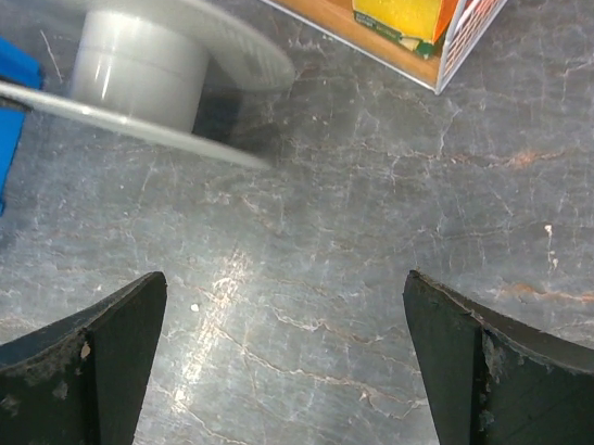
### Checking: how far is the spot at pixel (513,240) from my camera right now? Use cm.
The depth is 32.1 cm.

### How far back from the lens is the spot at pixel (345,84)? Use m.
The depth is 0.366 m.

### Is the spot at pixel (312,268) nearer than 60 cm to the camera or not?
Yep

